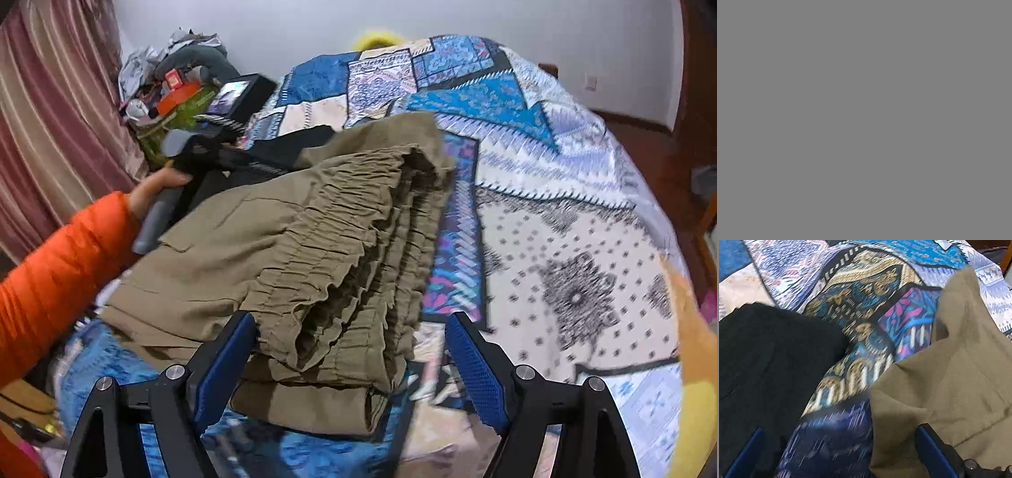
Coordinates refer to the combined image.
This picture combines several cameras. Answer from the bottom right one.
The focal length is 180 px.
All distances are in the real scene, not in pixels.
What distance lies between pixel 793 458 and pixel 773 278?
1.069ft

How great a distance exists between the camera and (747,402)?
162 millimetres

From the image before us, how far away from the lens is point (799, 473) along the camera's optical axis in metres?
0.100

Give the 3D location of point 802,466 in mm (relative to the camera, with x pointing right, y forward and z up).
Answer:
(-42, 103, -75)

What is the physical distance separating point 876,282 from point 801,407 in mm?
134

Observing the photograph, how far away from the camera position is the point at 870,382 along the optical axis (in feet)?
0.401

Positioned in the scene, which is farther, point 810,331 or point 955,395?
point 810,331

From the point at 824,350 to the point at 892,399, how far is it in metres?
0.083

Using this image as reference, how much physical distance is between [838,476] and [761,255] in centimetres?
41.1

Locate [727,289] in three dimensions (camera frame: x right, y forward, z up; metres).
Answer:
(-0.264, 0.256, 0.150)

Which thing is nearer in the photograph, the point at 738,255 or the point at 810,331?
the point at 810,331

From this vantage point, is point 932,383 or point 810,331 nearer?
point 932,383

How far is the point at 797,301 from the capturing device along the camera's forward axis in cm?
25.9

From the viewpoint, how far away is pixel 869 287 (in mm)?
167

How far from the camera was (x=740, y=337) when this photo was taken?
0.690ft

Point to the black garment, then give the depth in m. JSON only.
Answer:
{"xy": [752, 375], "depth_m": 0.179}

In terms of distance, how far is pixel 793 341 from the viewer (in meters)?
0.189

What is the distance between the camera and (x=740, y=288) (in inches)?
10.53
